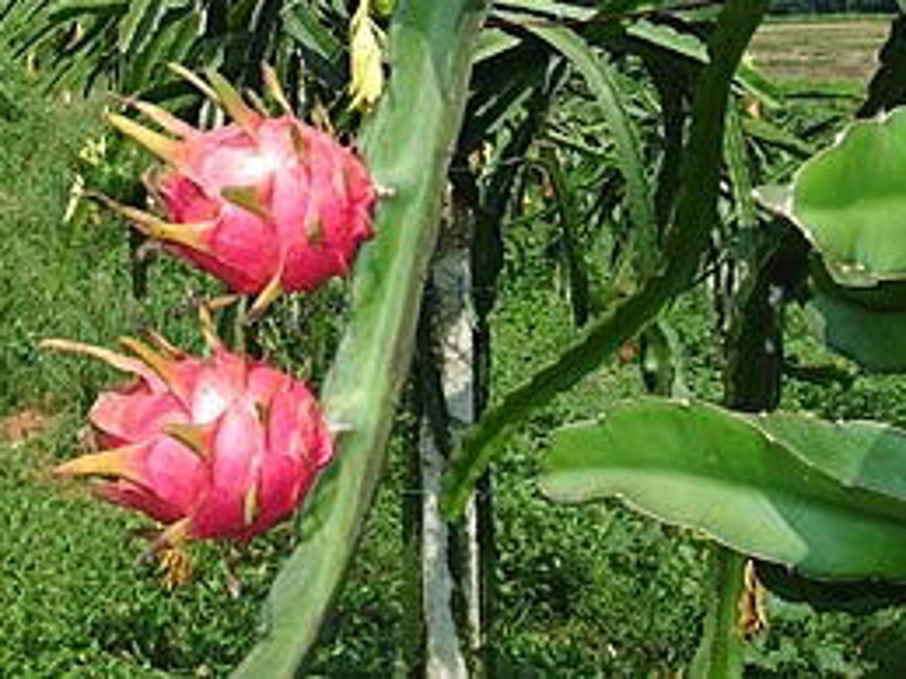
[request] 0.07 m wide hole, the pink dragon fruit seen at x=201, y=442 pass or not
Answer yes or no.
[reply] no
[request] Please report the distance between the lens and the pink dragon fruit seen at x=201, y=442. Use meters.
[reply] 1.03 m.
[request] In this picture, how far from the camera is the leaf seen at x=680, y=225? Use meters.
[reply] It's roughly 1.43 m from the lens.
